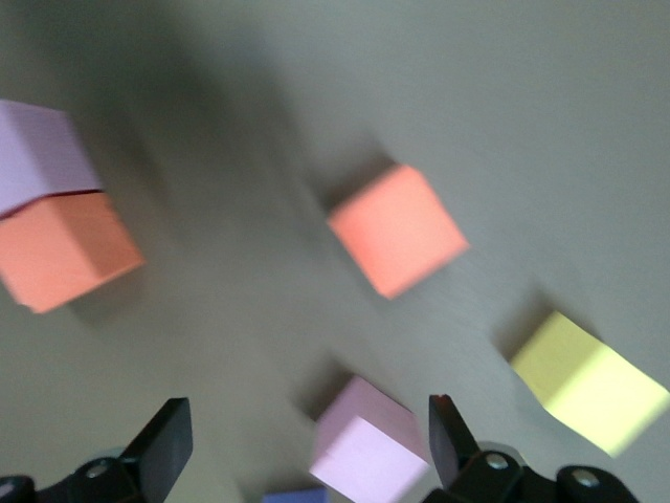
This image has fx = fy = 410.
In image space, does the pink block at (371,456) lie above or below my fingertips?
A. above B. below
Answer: B
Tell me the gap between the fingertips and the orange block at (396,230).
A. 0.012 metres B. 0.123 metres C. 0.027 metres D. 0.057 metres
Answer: B
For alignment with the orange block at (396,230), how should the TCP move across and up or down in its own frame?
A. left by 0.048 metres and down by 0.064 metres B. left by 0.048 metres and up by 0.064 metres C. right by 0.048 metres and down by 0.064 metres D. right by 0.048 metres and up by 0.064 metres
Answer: D
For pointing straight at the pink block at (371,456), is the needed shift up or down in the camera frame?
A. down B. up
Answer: A
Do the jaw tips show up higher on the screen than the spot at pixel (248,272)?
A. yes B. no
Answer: B
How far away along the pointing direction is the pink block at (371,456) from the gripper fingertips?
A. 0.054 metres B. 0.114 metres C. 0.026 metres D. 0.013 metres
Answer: B
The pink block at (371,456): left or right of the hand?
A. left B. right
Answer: B
